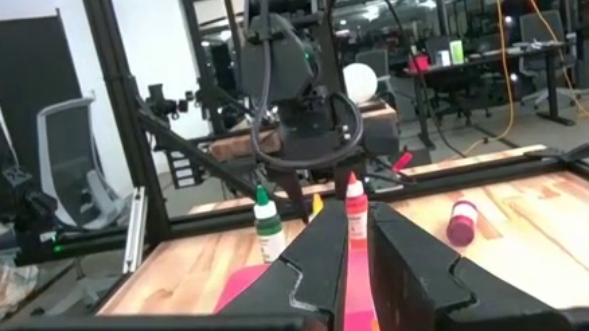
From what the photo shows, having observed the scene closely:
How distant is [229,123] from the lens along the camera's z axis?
229.1 centimetres

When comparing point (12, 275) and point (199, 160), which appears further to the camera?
point (12, 275)

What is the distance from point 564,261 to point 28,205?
0.861 metres

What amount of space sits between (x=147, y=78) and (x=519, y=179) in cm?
338.8

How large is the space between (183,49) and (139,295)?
129.97 inches

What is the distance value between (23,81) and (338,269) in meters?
3.606

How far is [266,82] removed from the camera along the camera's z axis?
14.74 inches

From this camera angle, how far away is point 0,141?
803mm

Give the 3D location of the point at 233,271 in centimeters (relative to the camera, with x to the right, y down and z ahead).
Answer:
(-8.5, 14.9, 63.0)

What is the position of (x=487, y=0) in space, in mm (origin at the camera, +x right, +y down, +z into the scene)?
(2074, -1766, 4495)

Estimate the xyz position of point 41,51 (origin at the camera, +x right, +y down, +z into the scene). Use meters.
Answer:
(-1.790, -0.807, 3.168)

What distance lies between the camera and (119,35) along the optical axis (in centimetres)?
74.5

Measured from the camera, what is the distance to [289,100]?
379 mm

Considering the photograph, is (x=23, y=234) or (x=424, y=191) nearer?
(x=424, y=191)

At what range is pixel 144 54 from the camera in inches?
142.53

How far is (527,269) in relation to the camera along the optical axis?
1.531 ft

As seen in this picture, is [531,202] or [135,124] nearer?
[531,202]

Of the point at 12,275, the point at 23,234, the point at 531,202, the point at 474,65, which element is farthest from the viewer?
the point at 474,65

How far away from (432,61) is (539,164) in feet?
12.907

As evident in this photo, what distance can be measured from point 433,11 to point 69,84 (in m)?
3.558

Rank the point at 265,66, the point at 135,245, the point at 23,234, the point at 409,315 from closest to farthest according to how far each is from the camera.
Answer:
1. the point at 409,315
2. the point at 265,66
3. the point at 135,245
4. the point at 23,234

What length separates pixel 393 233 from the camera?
3.42 inches

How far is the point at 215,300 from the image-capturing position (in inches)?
21.91
